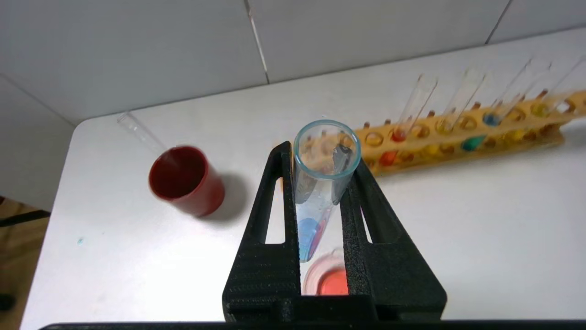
### I'd like the distance from the camera to the surface at (253, 189).
Options: 2.18 meters | 4.69 meters | 1.01 meters | 0.47 meters
0.47 meters

### Depth check: is the surface at (409, 278) in front of the surface at (338, 117) from the camera's point of view?
Options: Yes | No
Yes

### From the camera, how far is the surface at (254, 32)?
Options: 0.46 meters | 0.22 meters
0.46 meters

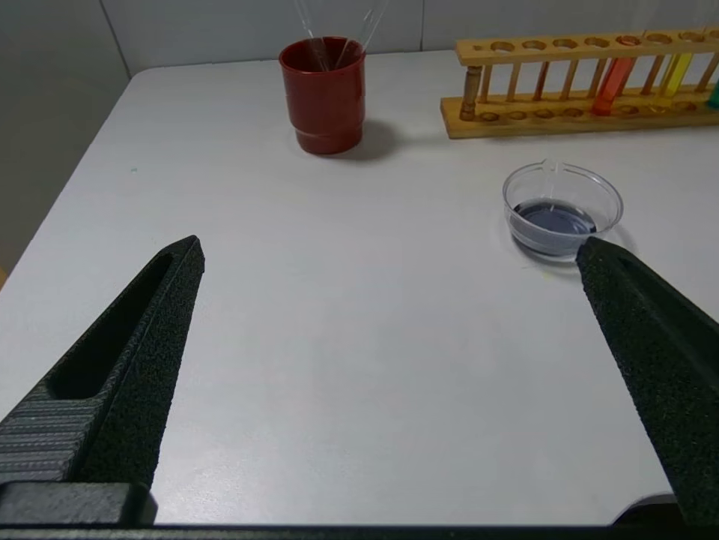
### I'd like the distance from the camera to the white table located at (356, 361).
Options: 0.13 meters | 0.33 meters | 0.20 meters
0.33 meters

### From the camera, how far is the container located at (562, 210)?
Options: 0.41 meters | 0.86 meters
0.41 meters

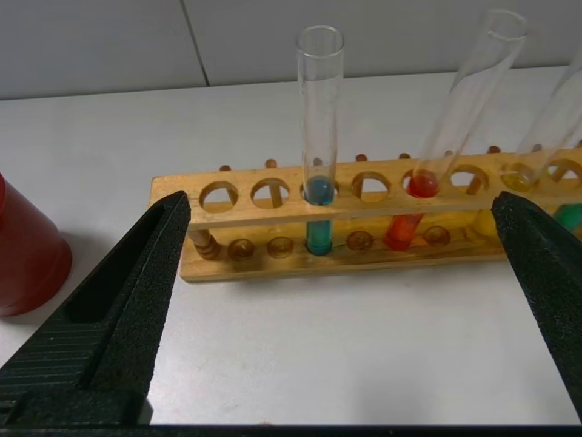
### I'd like the distance from the camera to the wooden rack located at (350, 201).
Options: 0.23 meters | 0.41 meters
0.23 meters

### From the camera, how far is the blue-pigment tube located at (320, 182)?
Options: 0.71 meters | 0.31 meters | 0.47 meters | 0.21 meters
0.21 meters

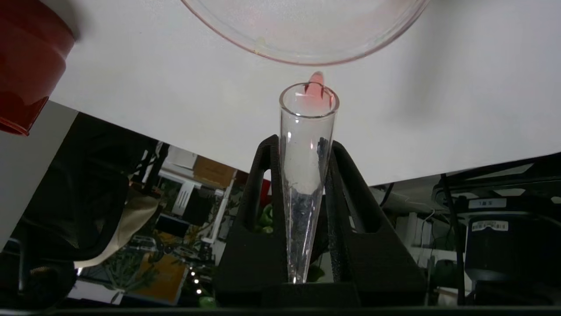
### I'd like the distance from the camera to the surface at (418, 127).
Options: 0.11 meters | 0.06 meters | 0.22 meters
0.22 meters

### From the camera, how far is the surface at (442, 59)?
Options: 0.06 meters | 0.15 meters | 0.10 meters
0.15 meters

